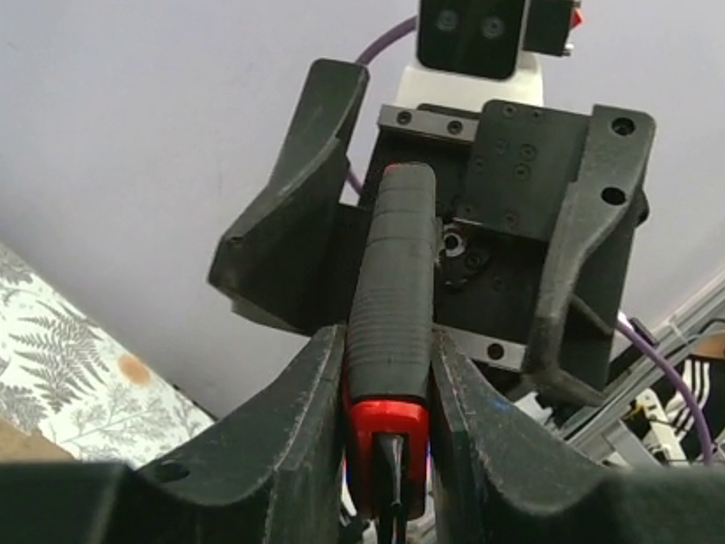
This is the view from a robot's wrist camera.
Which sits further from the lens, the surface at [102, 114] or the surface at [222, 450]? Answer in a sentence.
The surface at [102, 114] lies farther out.
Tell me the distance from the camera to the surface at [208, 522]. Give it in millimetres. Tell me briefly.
Roughly 48 millimetres.
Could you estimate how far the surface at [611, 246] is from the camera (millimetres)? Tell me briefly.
222 millimetres or so.
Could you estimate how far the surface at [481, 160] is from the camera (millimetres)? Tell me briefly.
Approximately 246 millimetres.
